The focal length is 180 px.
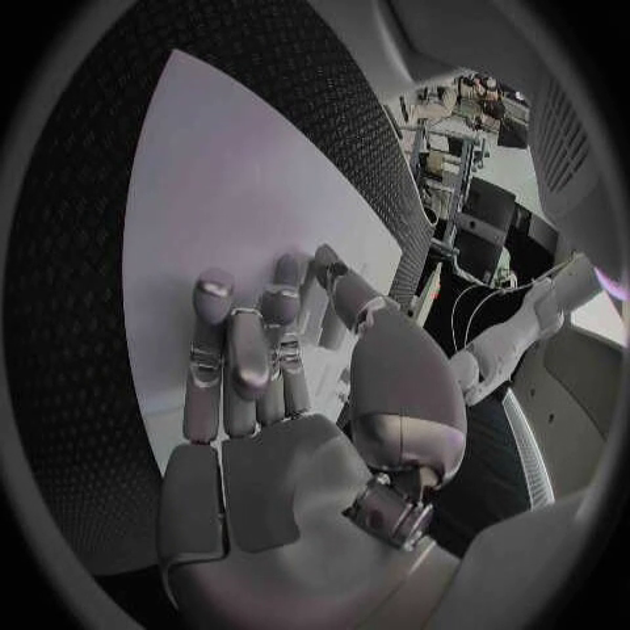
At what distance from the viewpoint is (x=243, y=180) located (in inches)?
3.36

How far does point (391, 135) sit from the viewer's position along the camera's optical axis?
6.59 inches

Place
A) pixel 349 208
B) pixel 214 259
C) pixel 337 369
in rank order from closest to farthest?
pixel 214 259 < pixel 349 208 < pixel 337 369

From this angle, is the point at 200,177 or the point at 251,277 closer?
the point at 200,177

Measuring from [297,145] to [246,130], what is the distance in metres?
0.04

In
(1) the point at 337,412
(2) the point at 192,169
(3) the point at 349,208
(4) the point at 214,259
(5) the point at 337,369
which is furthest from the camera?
(1) the point at 337,412

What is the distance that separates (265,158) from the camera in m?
0.09

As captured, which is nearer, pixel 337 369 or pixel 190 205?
pixel 190 205

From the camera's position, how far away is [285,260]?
4.86 inches

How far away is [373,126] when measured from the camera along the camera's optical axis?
139 millimetres

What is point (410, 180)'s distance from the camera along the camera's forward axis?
0.820ft

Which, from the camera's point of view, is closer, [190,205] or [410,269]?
[190,205]

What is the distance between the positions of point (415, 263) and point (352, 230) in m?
0.39

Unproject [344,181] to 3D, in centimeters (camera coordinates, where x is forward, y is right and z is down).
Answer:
(14.0, 3.1, -9.5)

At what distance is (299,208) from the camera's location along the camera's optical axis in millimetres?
119

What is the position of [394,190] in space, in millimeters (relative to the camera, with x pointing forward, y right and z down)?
(218, 123, -145)

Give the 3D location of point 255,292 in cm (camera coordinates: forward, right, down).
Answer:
(11.9, -3.8, -1.2)

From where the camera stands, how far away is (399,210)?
255 mm

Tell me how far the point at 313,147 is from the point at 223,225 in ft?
0.26

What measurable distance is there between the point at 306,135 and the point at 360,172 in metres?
0.08

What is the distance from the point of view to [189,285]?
0.09m

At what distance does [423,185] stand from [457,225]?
0.32 m
